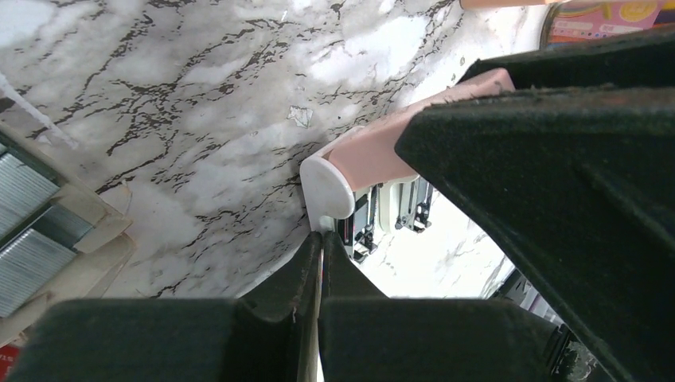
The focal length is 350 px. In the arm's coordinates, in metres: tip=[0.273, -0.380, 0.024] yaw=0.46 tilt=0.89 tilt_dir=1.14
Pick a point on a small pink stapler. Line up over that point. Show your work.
Small pink stapler: at (357, 158)
Spot straight below the gripper: (308, 230)
Error right in the picture ≈ -0.010 m (measured parallel to the ground, though from here the point appears right of the landing spot)
Error up in the picture ≈ 0.043 m
Picture right, in the arm's axes = (cos(yaw), sin(yaw)) = (cos(0.46), sin(0.46)) = (0.896, 0.444)
Picture up, in the arm's axes = (-sin(yaw), cos(yaw)) = (-0.444, 0.896)
Move = error right × picture right + error up × picture up = -0.010 × (0.896, 0.444) + 0.043 × (-0.444, 0.896) = (-0.028, 0.034) m
Target = tip + move = (0.273, -0.380) + (-0.028, 0.034) = (0.245, -0.346) m
Distance to move = √((-0.028)² + 0.034²) = 0.044 m
Lined up before moving (within 0.02 m)? 0.044 ≥ 0.02, so no
